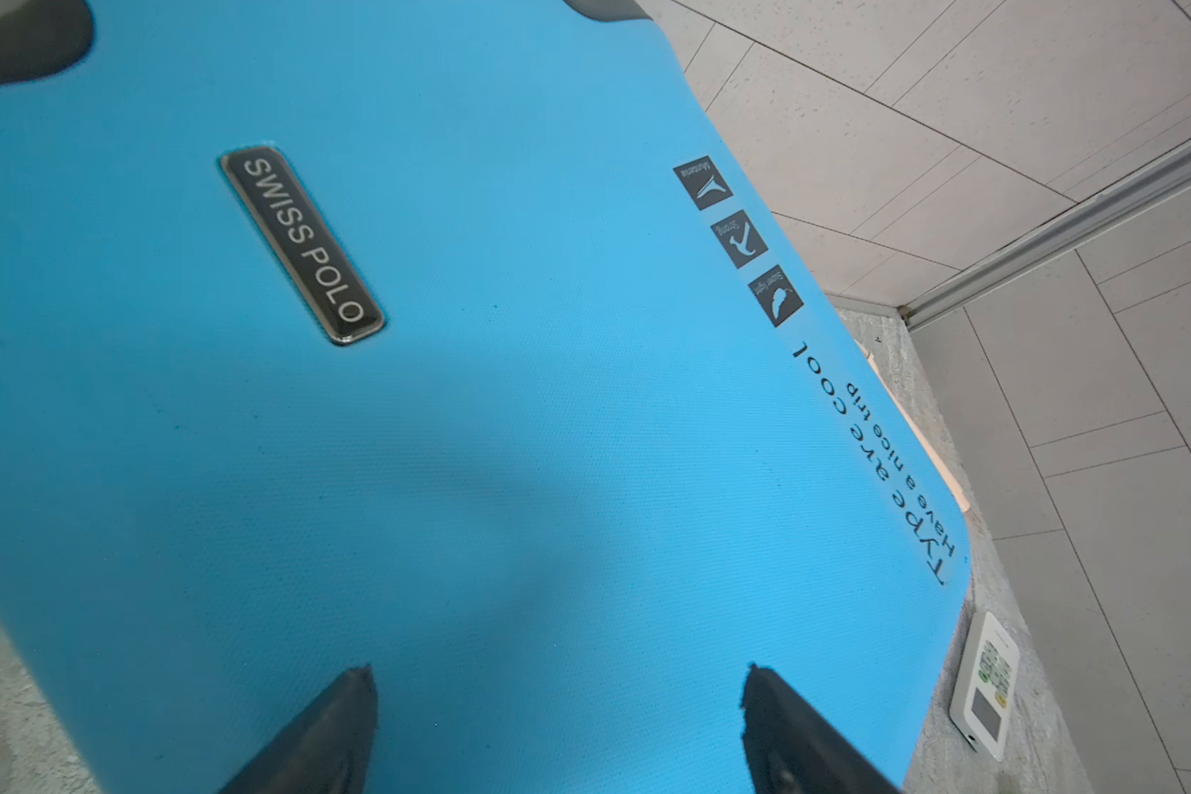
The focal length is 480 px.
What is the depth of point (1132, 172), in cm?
52.1
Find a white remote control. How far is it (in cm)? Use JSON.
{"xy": [985, 685], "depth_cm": 48.0}
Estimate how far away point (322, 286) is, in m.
0.13
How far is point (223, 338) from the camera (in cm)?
11.6
